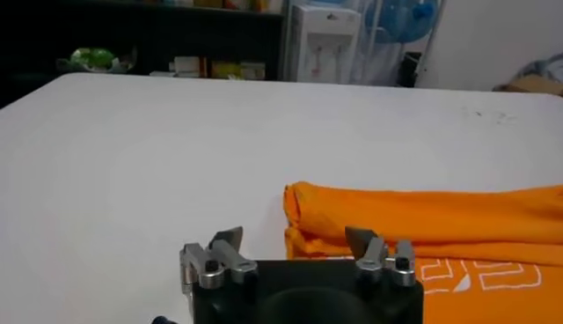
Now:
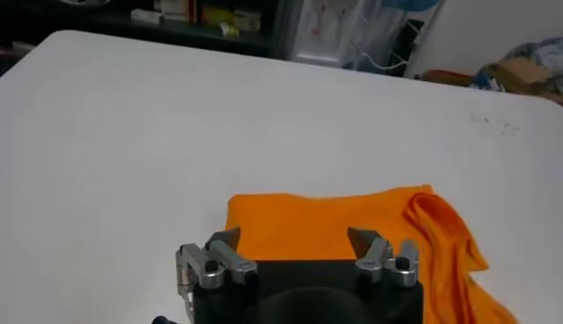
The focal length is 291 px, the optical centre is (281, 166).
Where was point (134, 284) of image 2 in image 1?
[83, 254]
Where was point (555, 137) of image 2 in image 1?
[560, 124]
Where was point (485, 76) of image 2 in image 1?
hidden
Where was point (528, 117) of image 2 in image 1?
[528, 110]
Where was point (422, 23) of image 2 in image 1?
[420, 54]
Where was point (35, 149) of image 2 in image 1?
[22, 154]
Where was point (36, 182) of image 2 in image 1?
[14, 177]
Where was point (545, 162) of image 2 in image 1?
[549, 145]
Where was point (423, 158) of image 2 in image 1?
[406, 146]
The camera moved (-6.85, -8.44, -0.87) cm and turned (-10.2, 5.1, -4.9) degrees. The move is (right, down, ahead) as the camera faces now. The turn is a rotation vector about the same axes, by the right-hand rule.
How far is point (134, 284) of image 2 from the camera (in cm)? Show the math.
Same point in image 1: (83, 254)
Lens distortion: small
With the camera's turn undone = (83, 254) rotated by (10.2, -5.1, 4.9) degrees = (45, 185)
Disparity in y = 185 − 284 = -99 px
Pixels from centre = 185 − 166 = 19 px
Depth = (focal length × move down − pixels from centre × move ahead) / disparity = (291 × (-8.44) − 19 × (-0.87)) / (-99) = (-2456.04 − (-16.53)) / (-99) = -2439.51 / (-99) = 24.6 cm
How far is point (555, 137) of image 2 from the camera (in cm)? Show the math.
Same point in image 1: (560, 124)
Lens distortion: small
With the camera's turn undone = (560, 124) rotated by (10.2, -5.1, 4.9) degrees = (527, 97)
Disparity in y = 97 − 137 = -40 px
Pixels from centre = 97 − 166 = -69 px
Depth = (focal length × move down − pixels from centre × move ahead) / disparity = (291 × (-8.44) − (-69) × (-0.87)) / (-40) = (-2456.04 − 60.03) / (-40) = -2516.07 / (-40) = 62.9 cm
